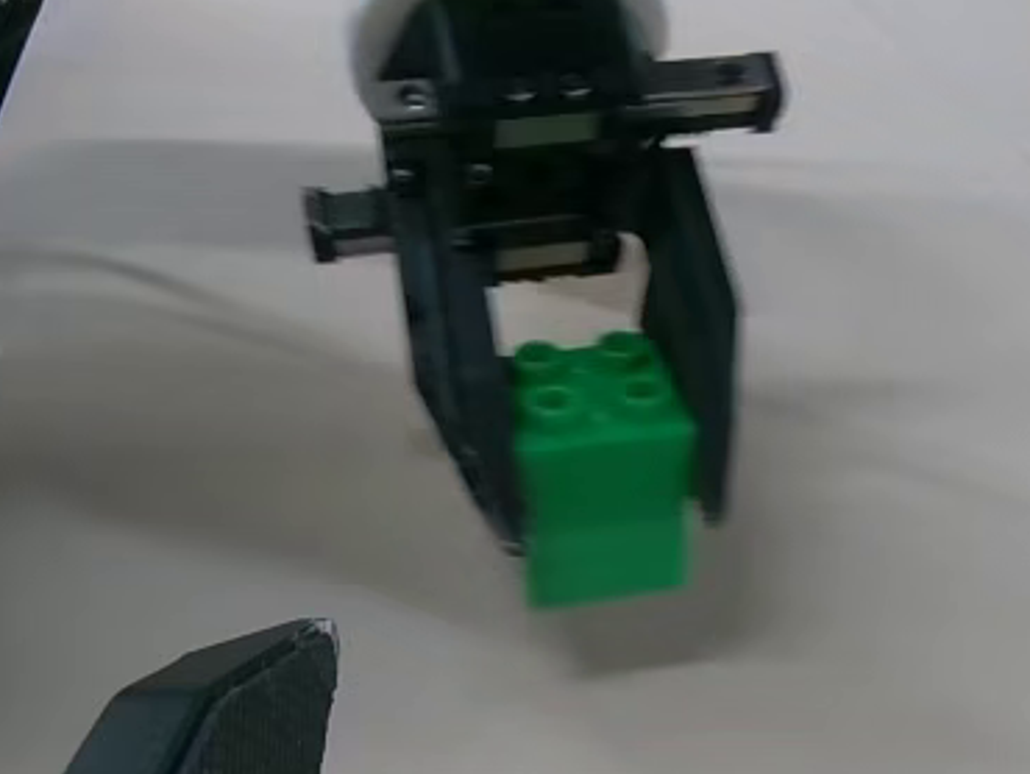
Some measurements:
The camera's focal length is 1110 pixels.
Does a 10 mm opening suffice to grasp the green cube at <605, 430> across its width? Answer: no
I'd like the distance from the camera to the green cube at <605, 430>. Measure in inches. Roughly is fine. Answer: approximately 8 in
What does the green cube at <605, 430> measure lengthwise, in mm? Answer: approximately 49 mm
